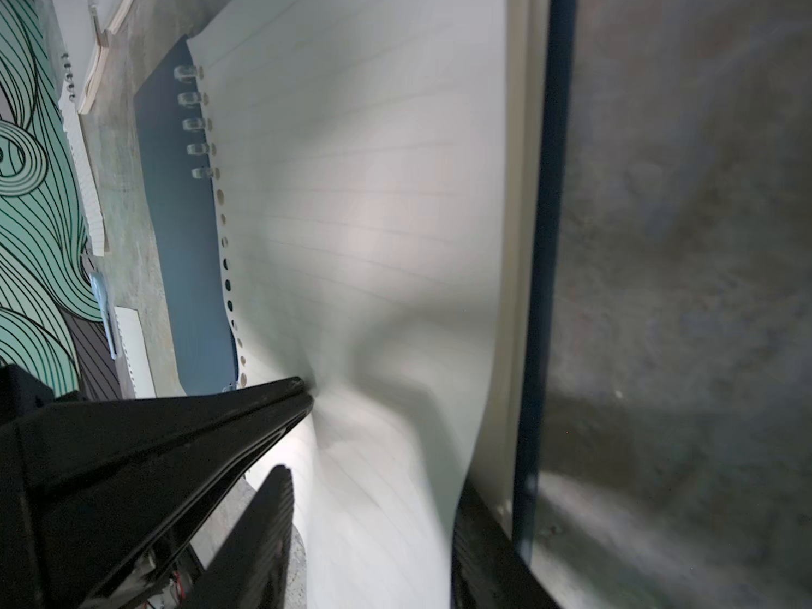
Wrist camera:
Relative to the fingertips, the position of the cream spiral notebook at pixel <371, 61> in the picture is higher.
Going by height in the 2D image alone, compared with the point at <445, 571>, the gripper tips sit higher.
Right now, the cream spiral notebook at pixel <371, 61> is 9.7 centimetres from the gripper tips.
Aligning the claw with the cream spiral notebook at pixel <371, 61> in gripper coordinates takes 0.3 centimetres to the right and 9.1 centimetres up.
